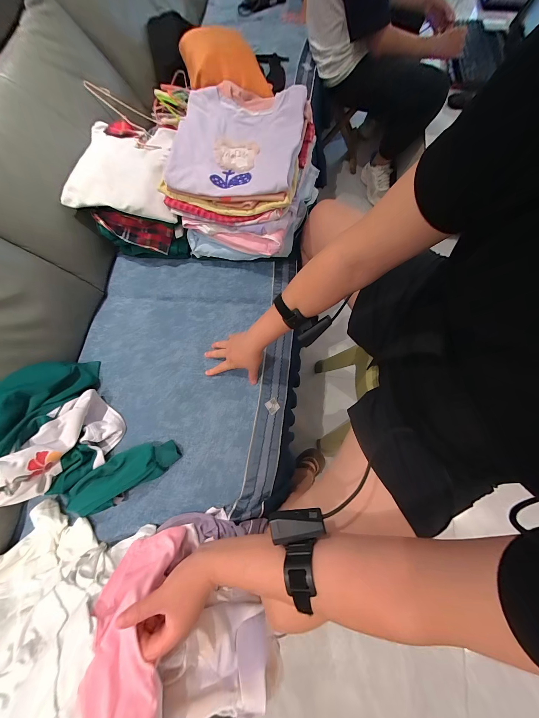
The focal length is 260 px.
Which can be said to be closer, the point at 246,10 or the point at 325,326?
the point at 325,326

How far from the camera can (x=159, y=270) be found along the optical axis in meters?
0.750

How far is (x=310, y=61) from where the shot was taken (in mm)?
925

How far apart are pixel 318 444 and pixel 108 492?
2.272 feet

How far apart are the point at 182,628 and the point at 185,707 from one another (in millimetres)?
149

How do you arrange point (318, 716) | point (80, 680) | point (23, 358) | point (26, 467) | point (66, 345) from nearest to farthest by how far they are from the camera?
point (80, 680) → point (26, 467) → point (23, 358) → point (66, 345) → point (318, 716)

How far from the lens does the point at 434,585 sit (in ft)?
0.809

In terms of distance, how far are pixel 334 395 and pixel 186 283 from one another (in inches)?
27.97

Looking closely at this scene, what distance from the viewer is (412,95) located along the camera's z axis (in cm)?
102.7

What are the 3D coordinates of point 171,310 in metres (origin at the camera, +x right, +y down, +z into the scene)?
(-0.273, -0.135, 0.710)

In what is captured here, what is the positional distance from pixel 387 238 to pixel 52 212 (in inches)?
29.95

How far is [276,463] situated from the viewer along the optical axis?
1.940 feet

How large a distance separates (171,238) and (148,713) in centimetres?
85.0

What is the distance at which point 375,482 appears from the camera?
0.411m

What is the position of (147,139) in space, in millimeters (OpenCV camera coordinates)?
(-316, -571, 663)

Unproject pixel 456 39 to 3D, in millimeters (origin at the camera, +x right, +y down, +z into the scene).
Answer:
(688, -1180, 942)

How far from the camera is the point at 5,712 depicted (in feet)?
1.062

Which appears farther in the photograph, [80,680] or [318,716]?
[318,716]

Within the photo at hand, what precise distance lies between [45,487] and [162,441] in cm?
23.0

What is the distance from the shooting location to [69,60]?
62.5cm

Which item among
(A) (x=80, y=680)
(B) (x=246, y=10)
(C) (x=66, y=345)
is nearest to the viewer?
(A) (x=80, y=680)

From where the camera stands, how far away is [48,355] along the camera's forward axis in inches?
24.07

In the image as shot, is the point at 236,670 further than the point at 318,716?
No
